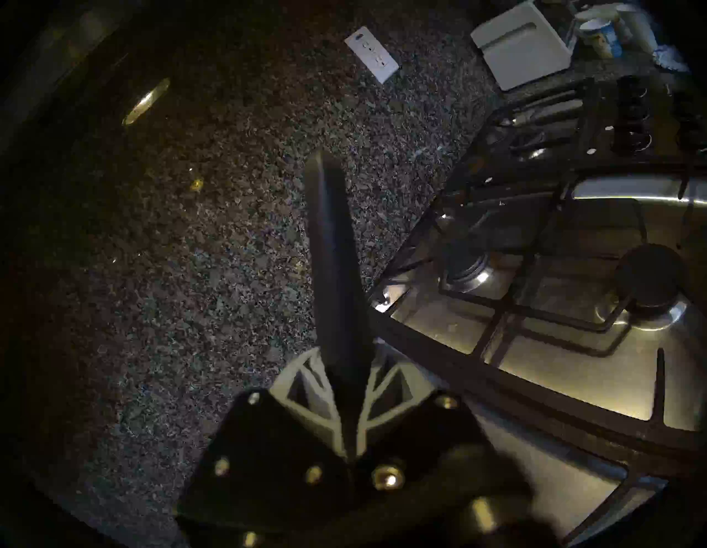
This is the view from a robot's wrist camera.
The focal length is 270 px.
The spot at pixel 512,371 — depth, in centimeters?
25.7 cm
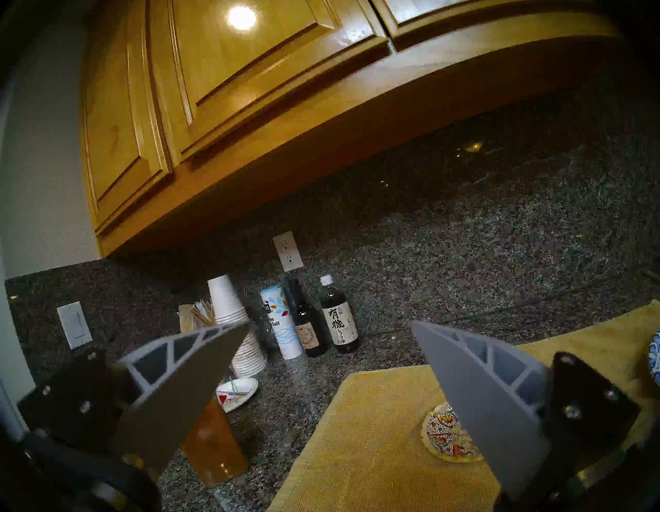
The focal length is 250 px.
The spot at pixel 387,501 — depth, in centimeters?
22.0 cm
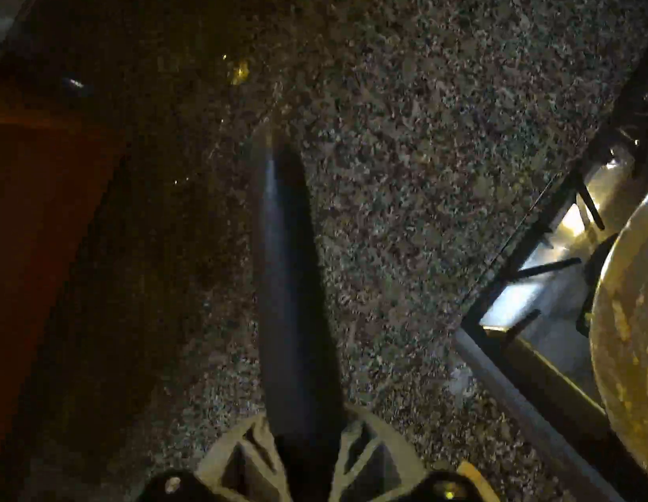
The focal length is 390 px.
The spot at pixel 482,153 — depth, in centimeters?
48.2 cm
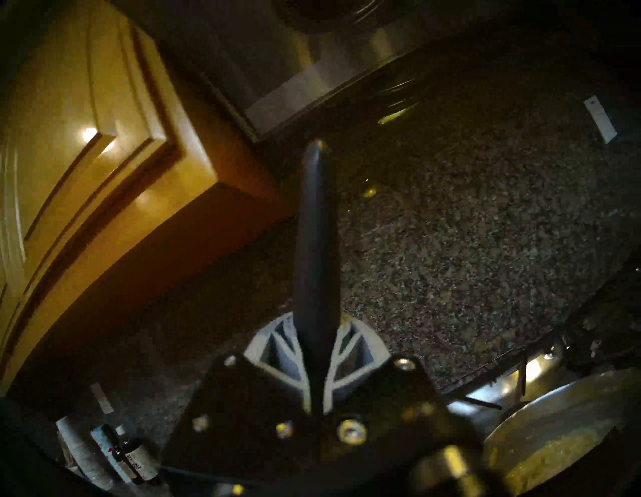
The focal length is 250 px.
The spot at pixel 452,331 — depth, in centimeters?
45.0 cm
